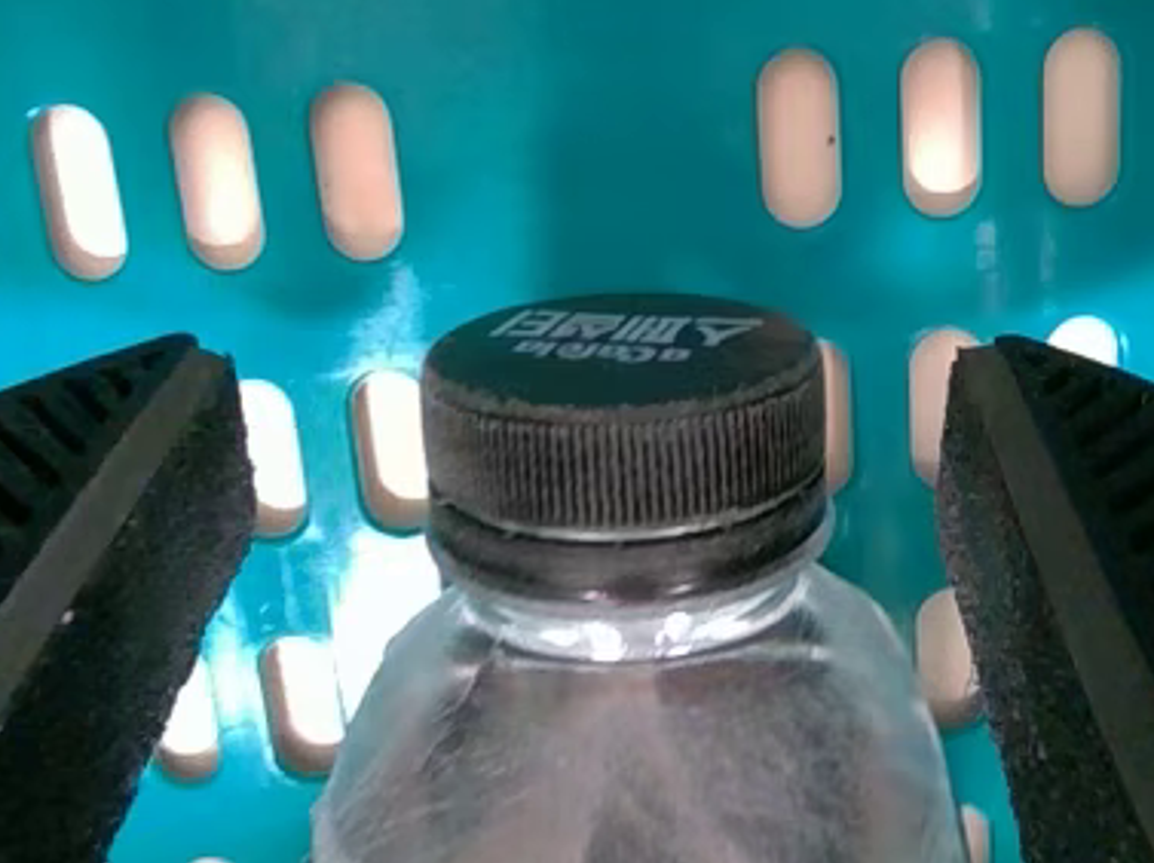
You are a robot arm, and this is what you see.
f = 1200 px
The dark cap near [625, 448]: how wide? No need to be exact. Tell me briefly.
37 millimetres wide.
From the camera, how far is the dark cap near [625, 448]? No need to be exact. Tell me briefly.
Approximately 101 millimetres.
